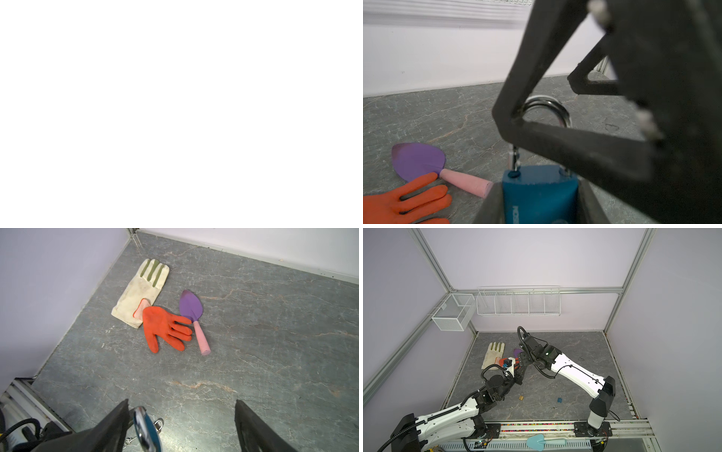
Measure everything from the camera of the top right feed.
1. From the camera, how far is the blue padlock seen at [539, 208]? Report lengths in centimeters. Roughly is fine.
9 cm.
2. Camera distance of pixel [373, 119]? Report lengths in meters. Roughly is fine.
Depth: 0.40 m.
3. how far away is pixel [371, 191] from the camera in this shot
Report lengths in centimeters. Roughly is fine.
It's 30 cm away.
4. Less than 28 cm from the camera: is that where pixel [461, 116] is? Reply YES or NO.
NO
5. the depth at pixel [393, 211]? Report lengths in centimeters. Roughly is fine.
The camera is 27 cm from pixel [393, 211].
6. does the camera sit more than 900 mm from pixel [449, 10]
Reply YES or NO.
NO
